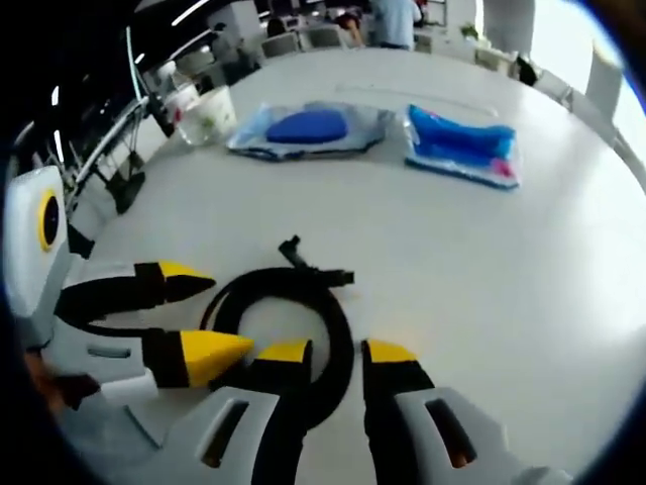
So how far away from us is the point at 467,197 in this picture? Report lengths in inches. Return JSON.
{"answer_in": 6.5}

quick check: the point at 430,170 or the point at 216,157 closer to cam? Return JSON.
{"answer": "point at 430,170"}

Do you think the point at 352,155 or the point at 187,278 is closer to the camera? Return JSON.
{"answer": "point at 187,278"}

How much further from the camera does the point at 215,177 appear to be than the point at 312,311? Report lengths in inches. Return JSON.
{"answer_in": 3.8}

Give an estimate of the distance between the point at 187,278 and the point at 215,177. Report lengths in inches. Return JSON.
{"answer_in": 6.3}

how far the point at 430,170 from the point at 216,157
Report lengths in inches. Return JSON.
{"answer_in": 11.2}

